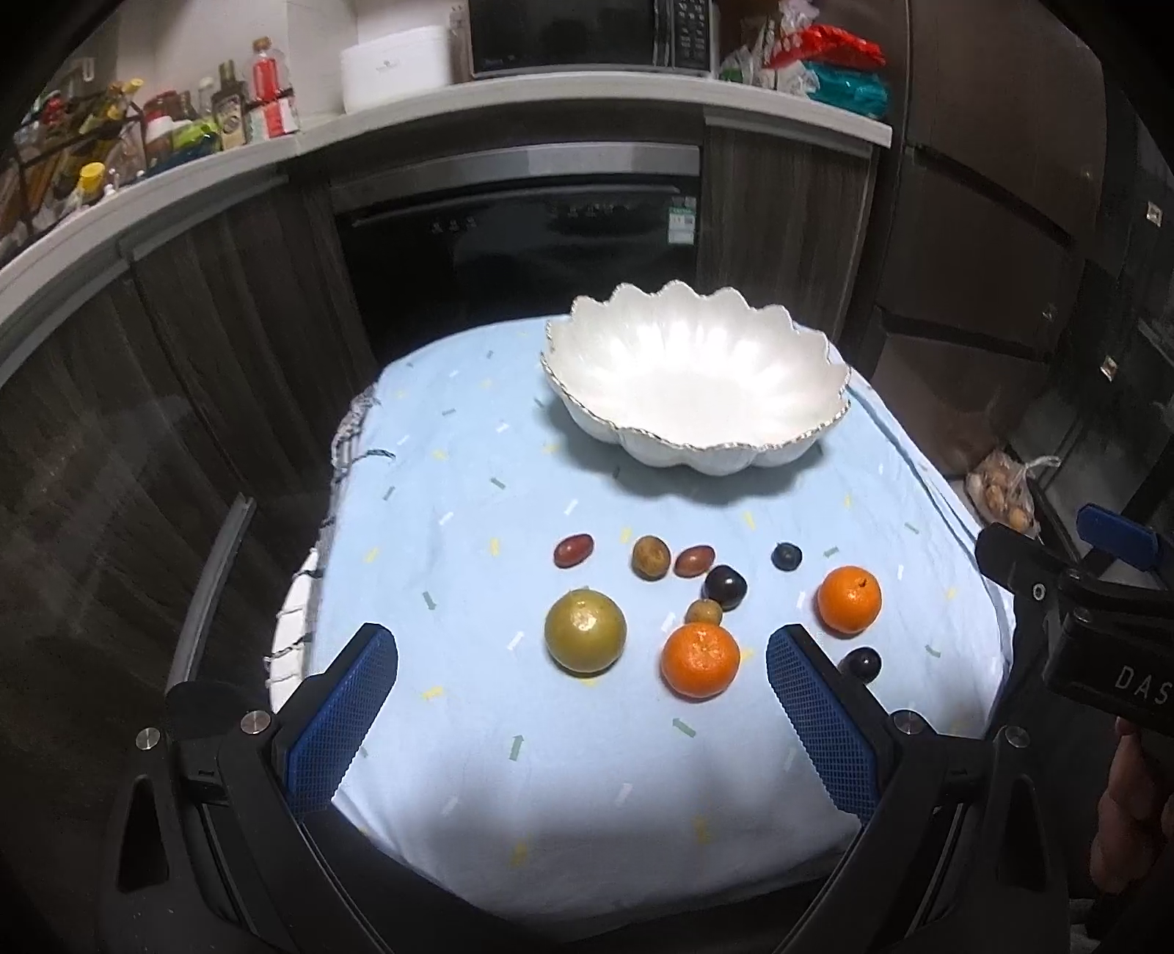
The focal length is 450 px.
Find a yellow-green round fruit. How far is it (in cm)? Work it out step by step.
Position in the image: (585, 632)
Edge pixels: (555, 602), (614, 662)
Span in pixels = √((614 - 555)² + (662 - 602)²) = 84 px
Real span ≈ 4.8 cm
Distance = focal length × real span / span in pixels = 450 × 4.8 / 84 = 25.7 cm
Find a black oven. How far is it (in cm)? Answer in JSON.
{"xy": [521, 243], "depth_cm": 63.1}
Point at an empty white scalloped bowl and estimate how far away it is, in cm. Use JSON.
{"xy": [694, 382], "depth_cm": 44.4}
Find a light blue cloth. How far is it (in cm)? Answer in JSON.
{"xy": [513, 770], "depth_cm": 21.6}
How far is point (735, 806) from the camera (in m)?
0.194
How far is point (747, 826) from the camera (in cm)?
18.5
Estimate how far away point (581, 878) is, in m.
0.173
